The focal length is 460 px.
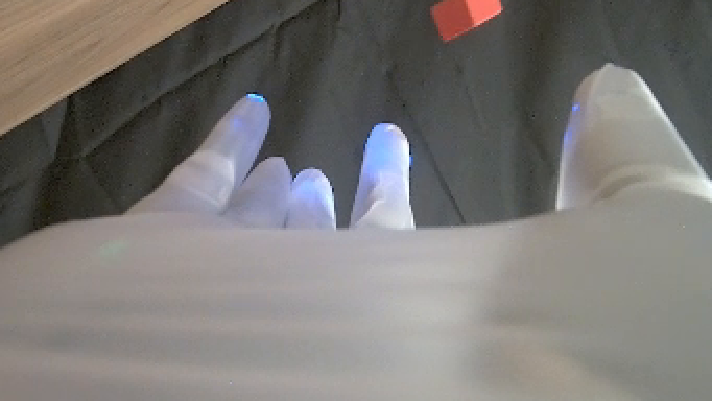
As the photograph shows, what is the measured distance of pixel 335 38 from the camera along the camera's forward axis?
0.616 m

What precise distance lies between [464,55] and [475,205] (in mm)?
208

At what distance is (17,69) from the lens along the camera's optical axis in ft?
1.284

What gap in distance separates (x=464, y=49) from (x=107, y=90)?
488mm

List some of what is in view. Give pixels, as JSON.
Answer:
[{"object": "screw", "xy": [460, 5]}]

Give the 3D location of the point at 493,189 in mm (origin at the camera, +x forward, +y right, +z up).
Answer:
(709, 208, 18)

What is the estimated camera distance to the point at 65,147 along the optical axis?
20.20 inches

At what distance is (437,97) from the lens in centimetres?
67.3

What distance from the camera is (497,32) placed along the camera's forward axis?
0.710m

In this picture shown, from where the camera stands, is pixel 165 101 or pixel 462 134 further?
pixel 462 134

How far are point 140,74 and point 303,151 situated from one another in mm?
213

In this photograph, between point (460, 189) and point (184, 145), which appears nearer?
point (184, 145)

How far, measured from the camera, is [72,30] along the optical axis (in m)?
0.389

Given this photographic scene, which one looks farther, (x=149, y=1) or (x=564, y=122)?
(x=564, y=122)

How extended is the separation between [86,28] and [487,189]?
0.549 metres

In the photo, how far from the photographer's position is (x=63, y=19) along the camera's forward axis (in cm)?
36.7

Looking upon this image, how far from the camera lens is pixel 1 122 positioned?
45.6 cm

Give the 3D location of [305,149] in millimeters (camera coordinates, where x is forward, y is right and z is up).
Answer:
(604, -66, 63)
